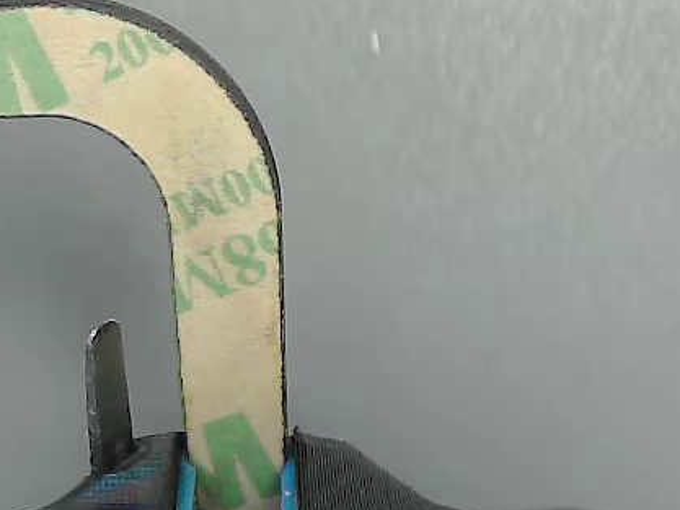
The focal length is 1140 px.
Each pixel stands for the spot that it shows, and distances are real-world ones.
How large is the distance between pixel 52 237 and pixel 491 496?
0.326 feet

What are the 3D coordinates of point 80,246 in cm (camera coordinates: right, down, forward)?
(-4.7, -0.2, 20.3)

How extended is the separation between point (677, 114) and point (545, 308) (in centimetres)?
4.4

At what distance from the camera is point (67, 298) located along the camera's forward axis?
8.14 inches

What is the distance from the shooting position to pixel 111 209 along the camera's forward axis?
0.658ft

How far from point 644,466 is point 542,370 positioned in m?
0.032

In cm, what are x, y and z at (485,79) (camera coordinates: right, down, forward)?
(2.5, -3.0, 19.2)

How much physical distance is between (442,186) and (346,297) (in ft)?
0.088

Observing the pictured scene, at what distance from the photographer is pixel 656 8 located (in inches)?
7.40

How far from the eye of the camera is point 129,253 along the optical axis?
0.203 meters

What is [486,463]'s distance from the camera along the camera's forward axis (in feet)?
0.712

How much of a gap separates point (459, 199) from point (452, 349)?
29 millimetres

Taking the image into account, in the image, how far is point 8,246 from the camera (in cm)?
20.3

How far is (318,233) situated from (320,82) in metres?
0.028

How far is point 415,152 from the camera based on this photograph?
7.74 inches

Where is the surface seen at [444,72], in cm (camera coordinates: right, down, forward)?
(1.8, -3.1, 19.1)

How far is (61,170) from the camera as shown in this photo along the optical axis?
0.649ft

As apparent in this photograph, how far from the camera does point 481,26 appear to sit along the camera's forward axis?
0.188 meters
